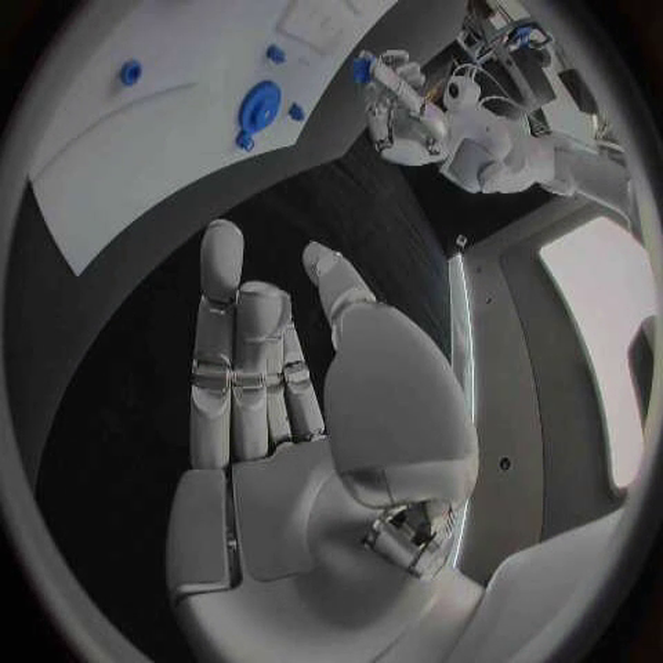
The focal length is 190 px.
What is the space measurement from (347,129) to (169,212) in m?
0.527

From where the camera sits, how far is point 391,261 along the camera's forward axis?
1350 millimetres

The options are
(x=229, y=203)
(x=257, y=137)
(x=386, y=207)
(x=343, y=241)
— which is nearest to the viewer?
(x=257, y=137)

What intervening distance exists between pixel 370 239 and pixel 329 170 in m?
0.494

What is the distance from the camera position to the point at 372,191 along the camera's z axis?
143.4cm

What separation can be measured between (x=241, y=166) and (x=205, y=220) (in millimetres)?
97

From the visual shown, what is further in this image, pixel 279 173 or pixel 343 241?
pixel 343 241

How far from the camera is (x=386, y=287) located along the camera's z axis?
4.027 feet

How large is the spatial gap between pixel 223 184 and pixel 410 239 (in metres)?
1.898

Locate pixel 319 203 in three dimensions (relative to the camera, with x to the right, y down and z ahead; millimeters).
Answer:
(-35, -592, 979)

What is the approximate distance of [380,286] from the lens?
118.5cm

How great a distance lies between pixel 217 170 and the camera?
200mm

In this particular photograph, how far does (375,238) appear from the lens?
126.9 centimetres

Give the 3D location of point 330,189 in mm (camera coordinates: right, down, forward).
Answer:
(32, -733, 1070)

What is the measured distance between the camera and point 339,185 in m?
1.141

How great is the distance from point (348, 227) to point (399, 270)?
0.563 meters

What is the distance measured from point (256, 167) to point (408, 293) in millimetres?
1391

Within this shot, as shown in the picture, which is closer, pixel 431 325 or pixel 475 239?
pixel 431 325

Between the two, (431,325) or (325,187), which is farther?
(431,325)

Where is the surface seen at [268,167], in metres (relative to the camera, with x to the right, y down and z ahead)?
(-0.116, -0.267, 0.312)

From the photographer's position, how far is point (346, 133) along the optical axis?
0.453 metres

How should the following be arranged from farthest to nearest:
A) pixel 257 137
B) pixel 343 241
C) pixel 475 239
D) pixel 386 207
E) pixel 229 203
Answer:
pixel 475 239 → pixel 386 207 → pixel 343 241 → pixel 229 203 → pixel 257 137

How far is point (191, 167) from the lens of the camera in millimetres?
151
